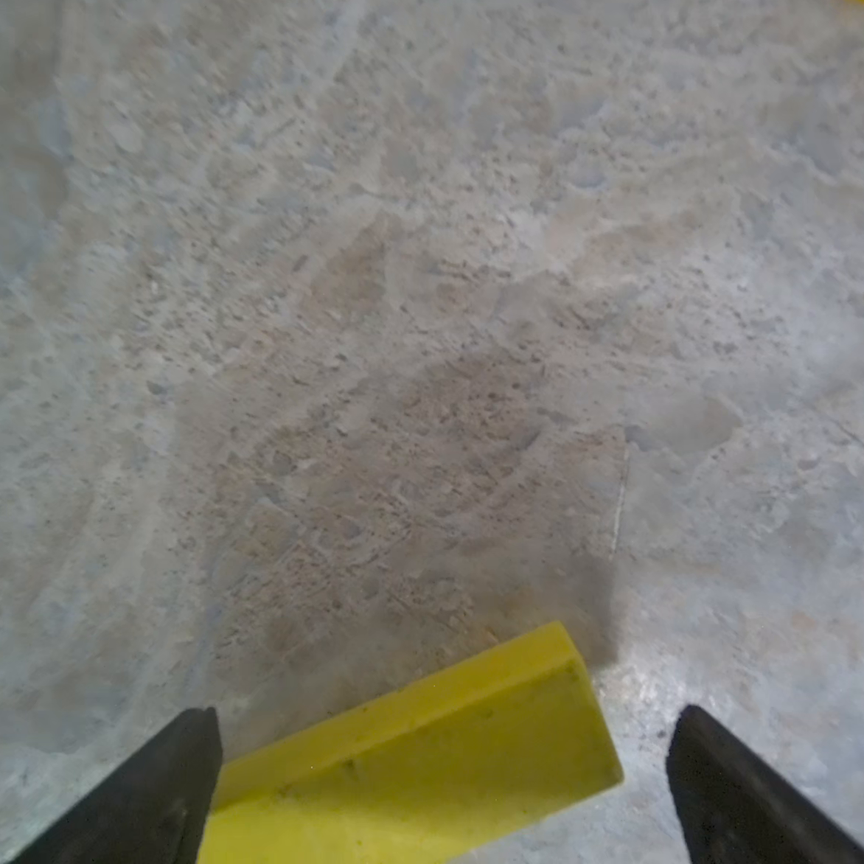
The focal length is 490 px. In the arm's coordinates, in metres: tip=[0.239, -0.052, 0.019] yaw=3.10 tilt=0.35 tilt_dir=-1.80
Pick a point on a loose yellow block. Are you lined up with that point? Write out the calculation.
Loose yellow block: at (413, 768)
Spot straight below the gripper: (443, 722)
Error right in the image ≈ -0.006 m
Error up in the image ≈ -0.004 m
Image right, in the arm's axes = (cos(yaw), sin(yaw)) = (cos(3.10), sin(3.10)) = (-0.999, 0.042)
Image up, in the arm's axes = (-sin(yaw), cos(yaw)) = (-0.042, -0.999)
Move = error right × image right + error up × image up = -0.006 × (-0.999, 0.042) + (-0.004) × (-0.042, -0.999) = (0.006, 0.004) m
New position = tip + move = (0.239, -0.052) + (0.006, 0.004) = (0.245, -0.048) m
Length of the move = √(0.006² + 0.004²) = 0.007 m
Lined up (within 0.02 m)? 0.007 < 0.02, so yes
